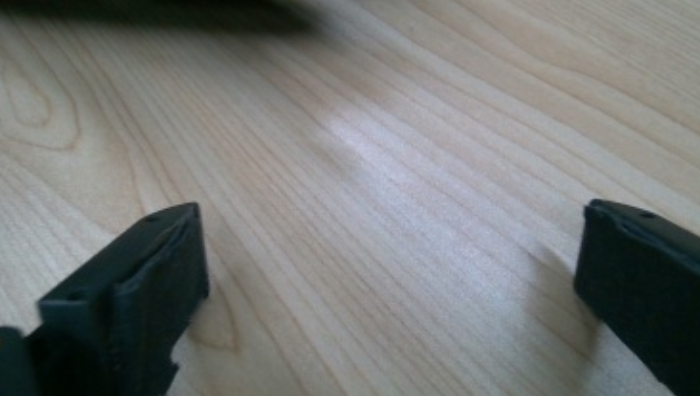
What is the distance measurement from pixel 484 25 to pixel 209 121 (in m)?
0.098

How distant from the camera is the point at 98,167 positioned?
11.5 centimetres

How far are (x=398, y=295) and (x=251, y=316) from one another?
35mm

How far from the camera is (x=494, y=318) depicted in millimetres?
99

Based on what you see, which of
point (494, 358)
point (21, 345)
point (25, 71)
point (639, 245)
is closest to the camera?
point (21, 345)

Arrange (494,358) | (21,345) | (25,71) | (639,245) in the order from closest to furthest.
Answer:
1. (21,345)
2. (639,245)
3. (494,358)
4. (25,71)

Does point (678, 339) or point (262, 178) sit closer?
point (678, 339)

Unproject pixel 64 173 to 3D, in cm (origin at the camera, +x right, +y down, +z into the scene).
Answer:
(-7.9, -0.7, 11.4)

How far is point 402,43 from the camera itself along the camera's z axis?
5.41 inches

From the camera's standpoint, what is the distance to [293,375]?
0.304 feet

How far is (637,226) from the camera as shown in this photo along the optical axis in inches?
2.92

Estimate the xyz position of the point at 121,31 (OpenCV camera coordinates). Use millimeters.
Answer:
(-77, -56, 138)

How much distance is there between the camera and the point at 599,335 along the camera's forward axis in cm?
9.7

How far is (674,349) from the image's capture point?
6.8cm

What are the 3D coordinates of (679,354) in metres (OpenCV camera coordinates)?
(0.054, 0.025, 0.067)

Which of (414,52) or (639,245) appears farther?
(414,52)

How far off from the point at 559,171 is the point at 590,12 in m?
0.071

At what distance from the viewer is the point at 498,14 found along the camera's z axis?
14.4 centimetres

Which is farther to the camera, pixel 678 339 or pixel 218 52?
pixel 218 52

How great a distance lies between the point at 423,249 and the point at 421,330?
0.065 feet

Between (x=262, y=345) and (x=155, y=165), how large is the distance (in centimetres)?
5.8

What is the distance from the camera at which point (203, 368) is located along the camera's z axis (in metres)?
0.093
